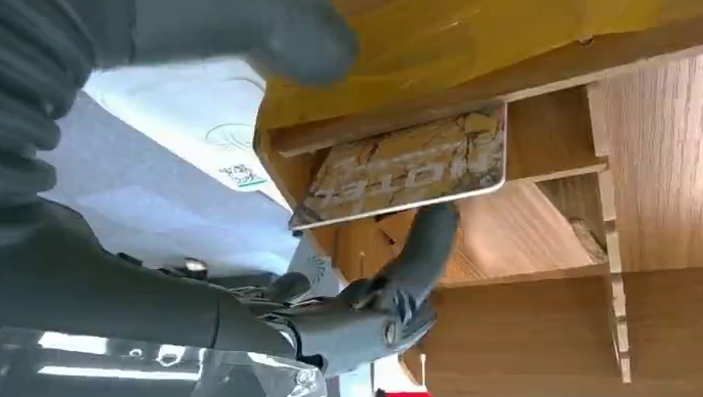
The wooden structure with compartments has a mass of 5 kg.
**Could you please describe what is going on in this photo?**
A dark grey robotic hand is holding a flat card with a brown, marbled pattern and pale lettering beside a wooden structure divided into compartments. Yellowish tape or film covers part of the wood near the top. On the left there are a white item with a QR code and a pale grey surface.

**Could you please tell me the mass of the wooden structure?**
5 kg.

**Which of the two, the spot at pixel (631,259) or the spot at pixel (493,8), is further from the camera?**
The spot at pixel (631,259)

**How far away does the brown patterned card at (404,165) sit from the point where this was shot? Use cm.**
11.4 cm

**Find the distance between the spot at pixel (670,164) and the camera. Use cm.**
16.8 cm

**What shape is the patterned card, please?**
Rectangular with rounded corners.

